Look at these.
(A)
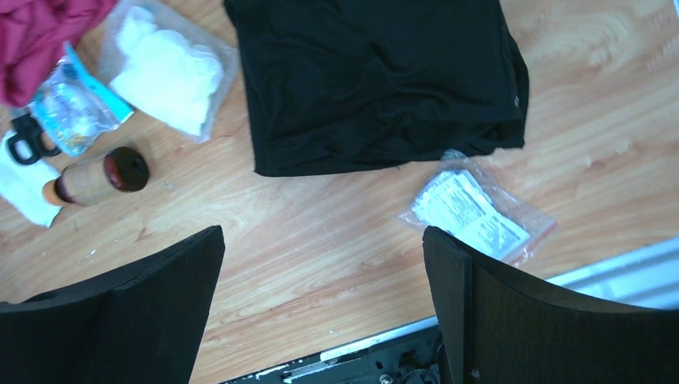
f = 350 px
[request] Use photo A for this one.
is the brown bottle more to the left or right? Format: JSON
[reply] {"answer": "left"}
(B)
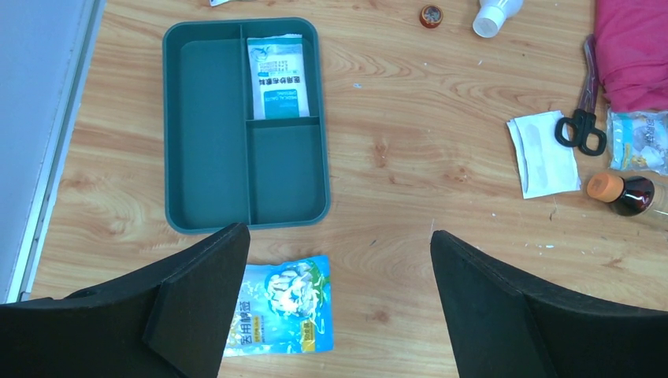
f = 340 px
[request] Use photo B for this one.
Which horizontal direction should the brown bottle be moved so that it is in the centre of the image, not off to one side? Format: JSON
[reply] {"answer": "left"}
